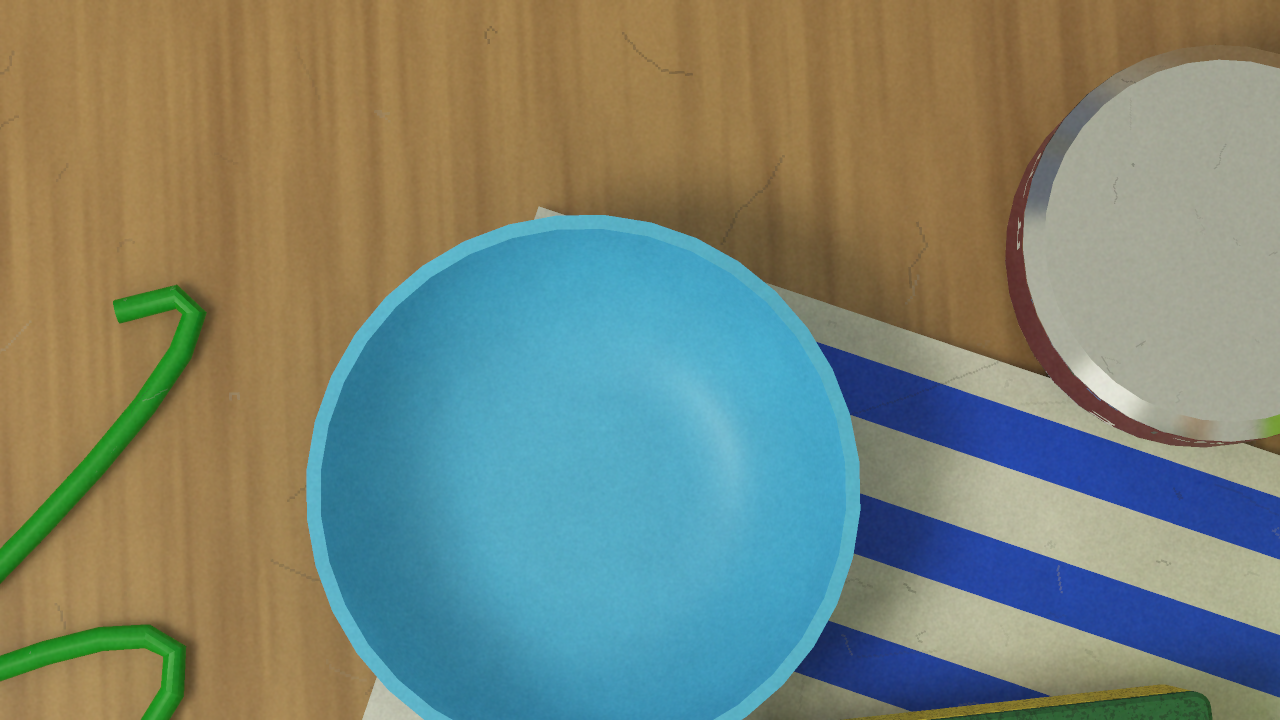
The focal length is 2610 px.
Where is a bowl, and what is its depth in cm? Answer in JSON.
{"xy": [583, 480], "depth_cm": 57.7}
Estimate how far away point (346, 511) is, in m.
0.558
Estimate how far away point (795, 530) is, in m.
0.565
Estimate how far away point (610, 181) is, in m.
0.589
